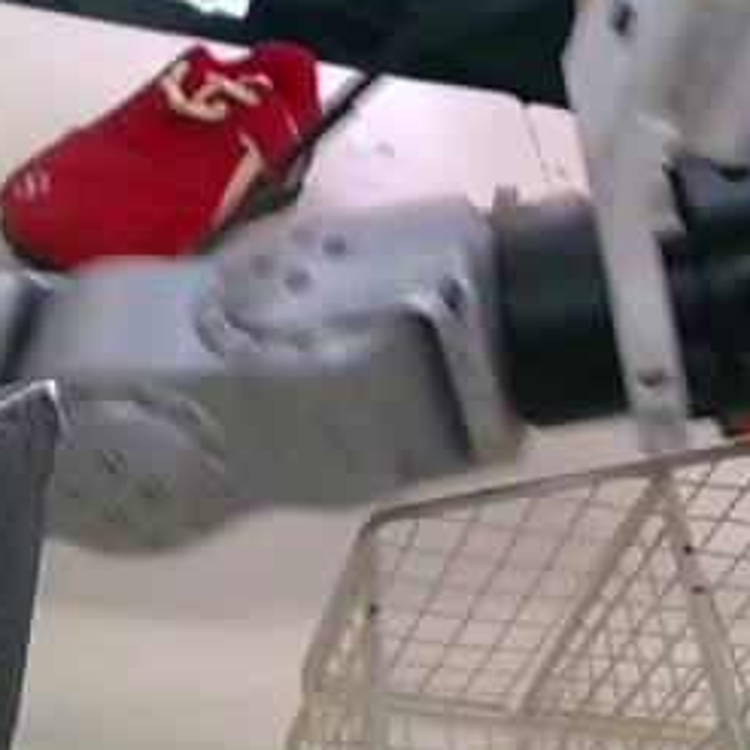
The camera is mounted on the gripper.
What does the red shoe measure across? Roughly is fine. Tell me briefly.
Probably around 7 centimetres.
